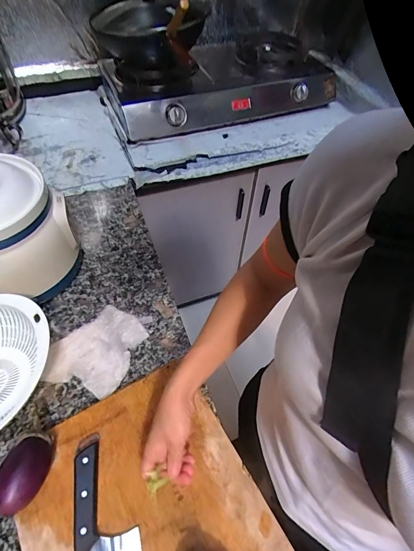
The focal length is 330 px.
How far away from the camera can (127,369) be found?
571 mm

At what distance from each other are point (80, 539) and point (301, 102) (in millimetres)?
1158

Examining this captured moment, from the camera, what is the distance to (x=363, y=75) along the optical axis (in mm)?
1027

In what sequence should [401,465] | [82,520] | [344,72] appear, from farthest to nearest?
[344,72], [82,520], [401,465]

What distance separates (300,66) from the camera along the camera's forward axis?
1040 millimetres

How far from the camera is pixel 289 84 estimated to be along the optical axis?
1.02 meters

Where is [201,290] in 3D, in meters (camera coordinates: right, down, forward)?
(-0.025, 0.063, 1.405)

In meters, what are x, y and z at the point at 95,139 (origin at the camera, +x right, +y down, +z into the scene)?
(-0.343, -0.417, 1.021)

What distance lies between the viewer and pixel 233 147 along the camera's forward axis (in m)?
0.98

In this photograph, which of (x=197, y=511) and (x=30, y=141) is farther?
(x=30, y=141)

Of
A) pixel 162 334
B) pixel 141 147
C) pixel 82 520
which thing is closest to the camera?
pixel 82 520

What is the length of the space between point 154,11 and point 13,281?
85.1cm

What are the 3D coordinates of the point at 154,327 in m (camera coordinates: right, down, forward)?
(-0.100, 0.098, 0.630)

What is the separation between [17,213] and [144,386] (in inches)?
13.28

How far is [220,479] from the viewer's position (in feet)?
1.56

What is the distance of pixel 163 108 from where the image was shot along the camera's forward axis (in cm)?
91.1

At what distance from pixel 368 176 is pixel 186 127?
0.83 metres

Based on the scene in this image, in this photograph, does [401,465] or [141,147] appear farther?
[141,147]

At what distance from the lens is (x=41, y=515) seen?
0.44 meters

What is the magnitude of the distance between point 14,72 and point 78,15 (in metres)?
0.28

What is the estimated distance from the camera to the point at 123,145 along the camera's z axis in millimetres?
956

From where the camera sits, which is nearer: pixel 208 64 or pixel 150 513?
pixel 150 513

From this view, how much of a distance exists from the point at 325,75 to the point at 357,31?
151mm
